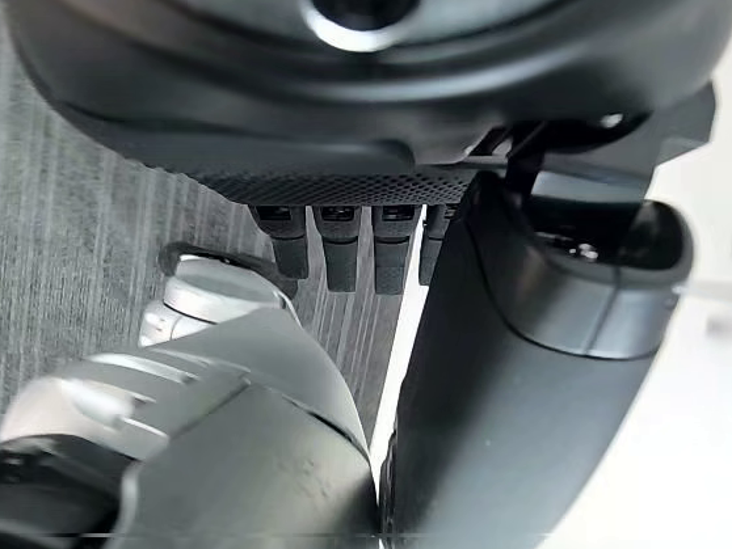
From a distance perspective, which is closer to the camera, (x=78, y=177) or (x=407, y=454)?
(x=407, y=454)

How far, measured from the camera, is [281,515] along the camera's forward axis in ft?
0.28

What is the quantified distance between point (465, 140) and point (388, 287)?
0.13 metres

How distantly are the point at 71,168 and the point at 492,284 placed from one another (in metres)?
0.59

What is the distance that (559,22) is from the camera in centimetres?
4.2

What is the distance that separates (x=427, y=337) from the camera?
66 millimetres

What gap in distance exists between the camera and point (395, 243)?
161 millimetres

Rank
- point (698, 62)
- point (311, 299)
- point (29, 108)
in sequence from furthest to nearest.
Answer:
point (311, 299) > point (29, 108) > point (698, 62)

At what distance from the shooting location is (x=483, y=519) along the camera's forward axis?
0.220 feet

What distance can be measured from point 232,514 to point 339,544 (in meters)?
0.03

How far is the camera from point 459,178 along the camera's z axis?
86 mm

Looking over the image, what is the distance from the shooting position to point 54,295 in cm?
50.8

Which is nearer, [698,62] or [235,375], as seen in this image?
[698,62]

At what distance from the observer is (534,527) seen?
6.7cm

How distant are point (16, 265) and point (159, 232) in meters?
0.16

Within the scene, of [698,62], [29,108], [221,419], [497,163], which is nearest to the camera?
[698,62]

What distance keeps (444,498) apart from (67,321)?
603mm

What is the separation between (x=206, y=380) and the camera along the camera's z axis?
0.11 metres

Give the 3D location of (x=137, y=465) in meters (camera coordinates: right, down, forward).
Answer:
(-0.045, 0.038, 0.078)

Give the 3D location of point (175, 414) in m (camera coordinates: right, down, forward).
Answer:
(-0.045, 0.033, 0.093)

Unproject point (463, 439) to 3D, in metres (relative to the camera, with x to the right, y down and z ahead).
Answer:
(0.015, 0.026, 0.060)

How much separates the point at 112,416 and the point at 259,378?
0.04 metres

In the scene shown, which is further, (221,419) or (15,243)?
(15,243)
